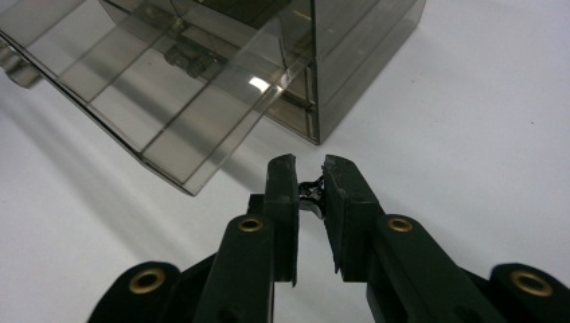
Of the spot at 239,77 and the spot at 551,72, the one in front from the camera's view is the spot at 239,77.
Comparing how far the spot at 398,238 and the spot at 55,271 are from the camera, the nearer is the spot at 398,238.
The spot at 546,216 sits 152 mm from the camera.
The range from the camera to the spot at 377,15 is 151 mm.
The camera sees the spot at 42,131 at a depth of 231 mm.
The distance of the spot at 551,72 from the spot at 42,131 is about 373 mm.
